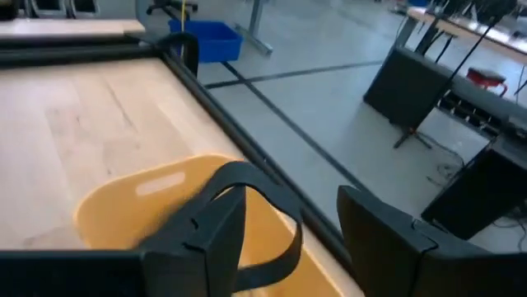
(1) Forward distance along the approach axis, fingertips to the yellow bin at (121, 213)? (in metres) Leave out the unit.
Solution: 0.102
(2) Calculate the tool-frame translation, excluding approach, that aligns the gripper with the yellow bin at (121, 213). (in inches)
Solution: 5.4 to the left, 3.0 down
